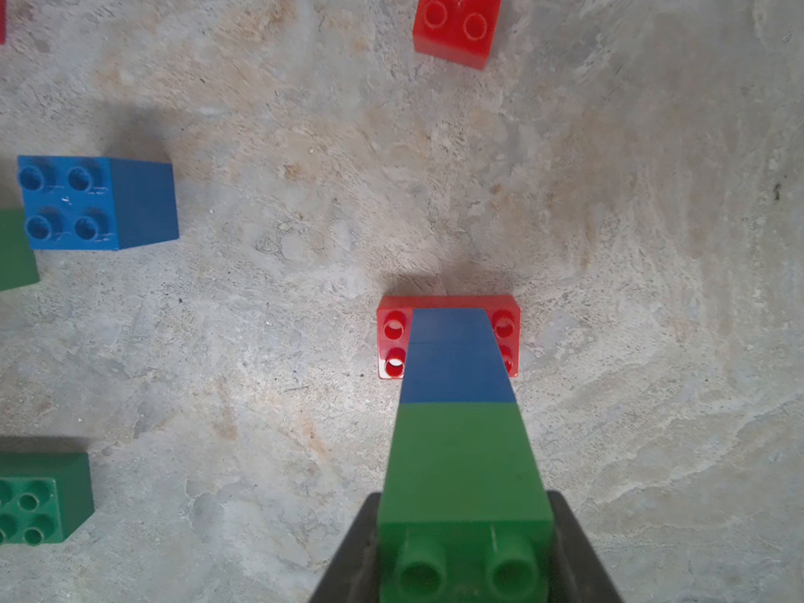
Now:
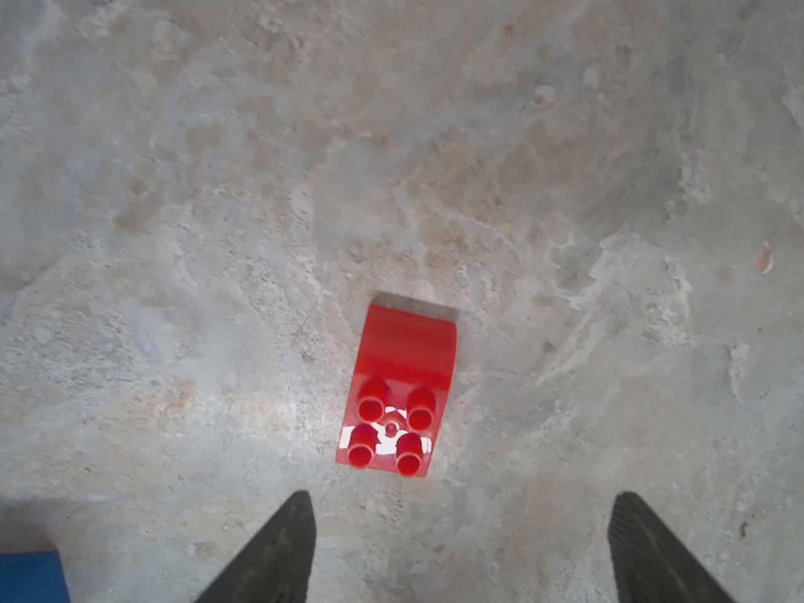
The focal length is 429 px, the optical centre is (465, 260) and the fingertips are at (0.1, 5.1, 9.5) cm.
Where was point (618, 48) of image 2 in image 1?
out of view
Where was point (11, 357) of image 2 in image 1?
out of view
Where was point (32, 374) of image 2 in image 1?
out of view
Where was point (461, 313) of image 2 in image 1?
out of view
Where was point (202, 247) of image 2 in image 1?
out of view
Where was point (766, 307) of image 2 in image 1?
out of view
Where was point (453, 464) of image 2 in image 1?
[508, 97]
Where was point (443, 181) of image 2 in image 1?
out of view
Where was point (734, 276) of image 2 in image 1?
out of view
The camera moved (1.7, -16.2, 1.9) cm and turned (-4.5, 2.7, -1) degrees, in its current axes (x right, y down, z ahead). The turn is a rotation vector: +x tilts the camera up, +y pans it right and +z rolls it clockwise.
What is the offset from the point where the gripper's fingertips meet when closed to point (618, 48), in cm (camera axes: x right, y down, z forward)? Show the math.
Same point in image 1: out of view, so can't triangulate
Estimated depth ≈ 14.2 cm
Right of the camera ≈ 5.1 cm
Down from the camera ≈ -6.6 cm
From the fingertips = (right, down, depth) − fingertips = (5.1, -6.6, 14.2) − (0.1, 5.1, 9.5) = (5.0, -11.7, 4.7) cm
Between the fingers? no
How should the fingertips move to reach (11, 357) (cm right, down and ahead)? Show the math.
Same point in image 1: out of view, so can't triangulate
Estimated depth ≈ 14.5 cm
Right of the camera ≈ -15.4 cm
Down from the camera ≈ 3.0 cm
From the fingertips = (right, down, depth) − fingertips = (-15.4, 3.0, 14.5) − (0.1, 5.1, 9.5) = (-15.5, -2.1, 5.0) cm
Between the fingers? no
